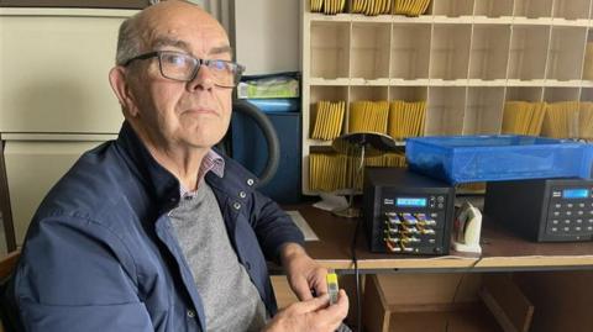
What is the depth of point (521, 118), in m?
1.728
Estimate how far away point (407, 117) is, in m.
1.691
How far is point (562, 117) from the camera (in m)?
1.719
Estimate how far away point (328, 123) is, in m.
1.662
